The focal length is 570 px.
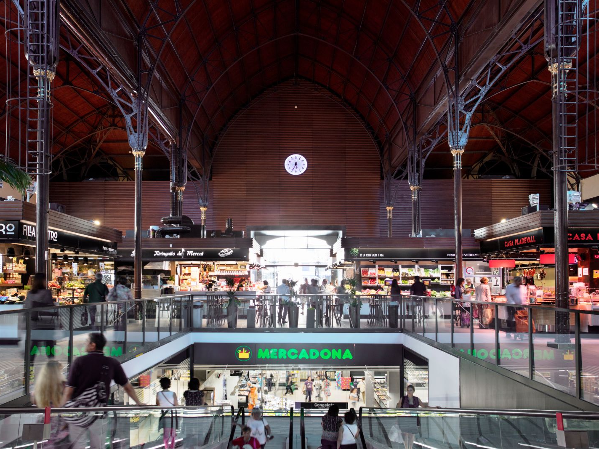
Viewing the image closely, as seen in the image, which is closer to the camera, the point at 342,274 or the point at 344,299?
the point at 344,299

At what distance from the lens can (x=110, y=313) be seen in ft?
29.6

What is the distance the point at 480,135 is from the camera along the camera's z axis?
30.2 m

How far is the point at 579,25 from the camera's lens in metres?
10.2

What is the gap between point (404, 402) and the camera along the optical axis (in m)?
11.2

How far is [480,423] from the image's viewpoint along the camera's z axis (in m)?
4.68

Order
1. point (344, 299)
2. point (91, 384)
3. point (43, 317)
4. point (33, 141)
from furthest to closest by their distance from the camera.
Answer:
point (344, 299) > point (33, 141) > point (43, 317) > point (91, 384)

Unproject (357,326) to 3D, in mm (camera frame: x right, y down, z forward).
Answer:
(1601, 2810, 15680)

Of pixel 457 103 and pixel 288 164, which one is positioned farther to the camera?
pixel 288 164

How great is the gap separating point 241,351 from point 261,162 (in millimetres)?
17736

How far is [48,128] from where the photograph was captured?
10.2 m

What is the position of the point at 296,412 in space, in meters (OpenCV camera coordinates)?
(-0.08, 5.62, 16.97)

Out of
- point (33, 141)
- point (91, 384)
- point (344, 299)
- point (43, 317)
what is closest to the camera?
point (91, 384)

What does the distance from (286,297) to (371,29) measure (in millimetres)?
13119

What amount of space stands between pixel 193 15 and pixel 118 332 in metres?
14.4

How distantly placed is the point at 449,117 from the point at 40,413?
15.6 meters

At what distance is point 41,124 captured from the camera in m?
10.1

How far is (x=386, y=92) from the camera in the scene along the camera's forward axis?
86.0 feet

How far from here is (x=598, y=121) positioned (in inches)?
925

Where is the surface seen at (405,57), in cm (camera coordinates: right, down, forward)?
(428, -671, 2285)

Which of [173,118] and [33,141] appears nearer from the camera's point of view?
[33,141]

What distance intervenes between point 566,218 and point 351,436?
562cm

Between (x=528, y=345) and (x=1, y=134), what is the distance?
22271mm
